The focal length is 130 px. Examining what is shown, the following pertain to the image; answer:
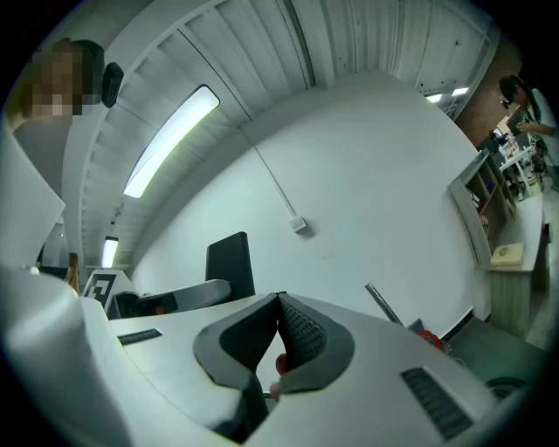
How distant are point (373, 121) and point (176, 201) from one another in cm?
232.3

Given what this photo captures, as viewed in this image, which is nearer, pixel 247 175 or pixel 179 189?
pixel 247 175

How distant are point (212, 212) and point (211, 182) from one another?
13.49 inches

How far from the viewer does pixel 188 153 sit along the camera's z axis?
1.24m

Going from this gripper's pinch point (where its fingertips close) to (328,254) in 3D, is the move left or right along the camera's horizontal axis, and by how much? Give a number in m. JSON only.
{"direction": "right", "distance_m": 0.311}

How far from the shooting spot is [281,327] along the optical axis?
9.5 cm

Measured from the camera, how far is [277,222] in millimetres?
927

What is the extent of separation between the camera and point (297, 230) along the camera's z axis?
867 millimetres

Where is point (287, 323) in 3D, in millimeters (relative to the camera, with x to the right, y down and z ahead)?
(6, 76, 87)

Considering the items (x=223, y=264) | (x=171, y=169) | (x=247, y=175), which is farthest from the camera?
(x=171, y=169)

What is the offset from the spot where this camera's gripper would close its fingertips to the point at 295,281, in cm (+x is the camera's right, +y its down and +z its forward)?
(11.2, 32.1, 70.3)

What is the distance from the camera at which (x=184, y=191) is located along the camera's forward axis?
1443 mm

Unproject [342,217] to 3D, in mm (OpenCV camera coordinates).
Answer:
(399, -38, 783)

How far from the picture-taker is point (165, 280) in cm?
132.5

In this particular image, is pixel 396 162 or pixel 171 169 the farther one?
pixel 171 169

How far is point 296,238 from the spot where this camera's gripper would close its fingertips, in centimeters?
76.4

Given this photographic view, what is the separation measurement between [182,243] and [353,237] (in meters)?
1.62

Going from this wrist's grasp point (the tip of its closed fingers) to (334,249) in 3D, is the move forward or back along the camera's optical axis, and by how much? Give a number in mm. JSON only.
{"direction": "forward", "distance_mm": 660}

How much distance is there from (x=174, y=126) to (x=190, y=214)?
0.89m

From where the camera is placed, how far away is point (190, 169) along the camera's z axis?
1444mm

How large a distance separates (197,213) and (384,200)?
1.63 metres

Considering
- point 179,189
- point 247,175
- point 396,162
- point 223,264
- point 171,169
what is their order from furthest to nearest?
point 179,189 > point 171,169 > point 247,175 > point 396,162 > point 223,264

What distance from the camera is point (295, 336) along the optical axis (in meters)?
0.08

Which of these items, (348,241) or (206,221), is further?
(206,221)

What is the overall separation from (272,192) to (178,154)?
1242mm

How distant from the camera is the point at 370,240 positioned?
70.2cm

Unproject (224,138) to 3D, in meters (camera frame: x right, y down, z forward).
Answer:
(-0.643, -0.993, 1.309)
